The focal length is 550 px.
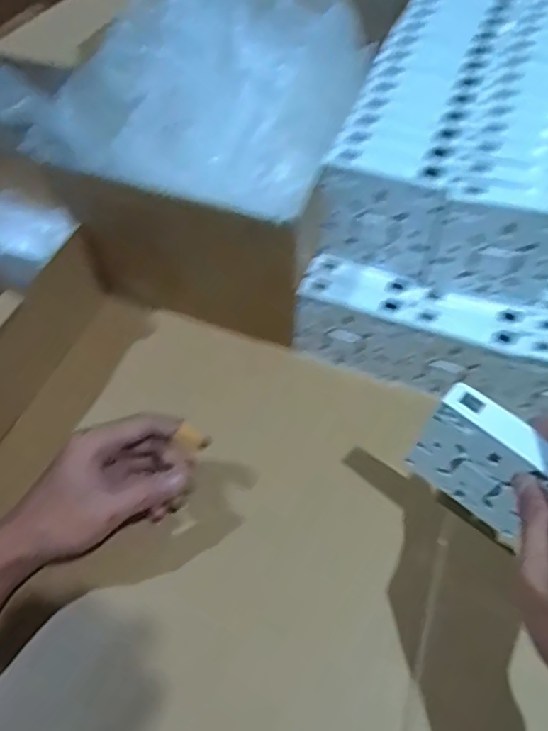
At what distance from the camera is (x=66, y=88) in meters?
0.45

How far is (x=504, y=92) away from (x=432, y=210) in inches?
4.90

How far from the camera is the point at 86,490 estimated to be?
362 millimetres

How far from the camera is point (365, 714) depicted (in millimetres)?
363

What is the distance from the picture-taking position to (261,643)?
0.39 meters

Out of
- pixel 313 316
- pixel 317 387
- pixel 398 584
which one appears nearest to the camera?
pixel 398 584

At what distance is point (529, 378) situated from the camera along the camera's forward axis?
42.7 cm

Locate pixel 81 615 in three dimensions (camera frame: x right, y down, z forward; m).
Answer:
(-0.140, 0.181, 0.383)

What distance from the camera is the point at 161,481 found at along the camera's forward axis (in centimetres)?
37.0

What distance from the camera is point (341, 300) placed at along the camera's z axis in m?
0.44

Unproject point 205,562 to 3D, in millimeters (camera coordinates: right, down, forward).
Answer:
(-52, 152, 411)

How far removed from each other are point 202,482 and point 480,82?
1.238 ft

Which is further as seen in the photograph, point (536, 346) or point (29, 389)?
point (29, 389)

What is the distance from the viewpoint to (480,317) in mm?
427

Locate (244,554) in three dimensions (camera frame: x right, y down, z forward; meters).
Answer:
(-0.023, 0.147, 0.416)

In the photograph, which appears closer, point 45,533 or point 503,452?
point 503,452

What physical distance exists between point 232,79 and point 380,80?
124 millimetres

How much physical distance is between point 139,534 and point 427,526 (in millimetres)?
224

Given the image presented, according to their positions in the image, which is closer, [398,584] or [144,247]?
[398,584]

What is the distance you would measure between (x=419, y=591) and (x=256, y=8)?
19.95 inches

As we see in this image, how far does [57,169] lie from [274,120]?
0.19 metres

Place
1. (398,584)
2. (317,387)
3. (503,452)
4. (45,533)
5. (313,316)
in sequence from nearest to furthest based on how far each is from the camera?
(503,452) → (45,533) → (398,584) → (313,316) → (317,387)

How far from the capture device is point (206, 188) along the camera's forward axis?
0.47 meters
